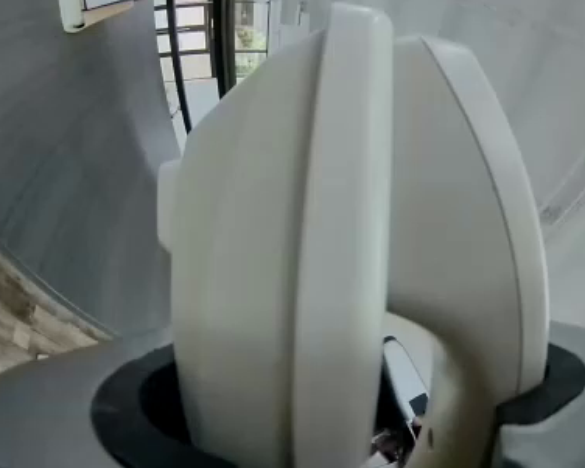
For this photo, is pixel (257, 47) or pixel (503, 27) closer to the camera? Pixel (503, 27).
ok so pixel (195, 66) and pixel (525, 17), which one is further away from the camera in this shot Pixel (195, 66).
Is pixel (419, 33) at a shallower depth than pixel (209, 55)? Yes.
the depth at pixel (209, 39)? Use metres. 5.96 metres.
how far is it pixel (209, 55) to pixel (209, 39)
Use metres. 0.50 metres.
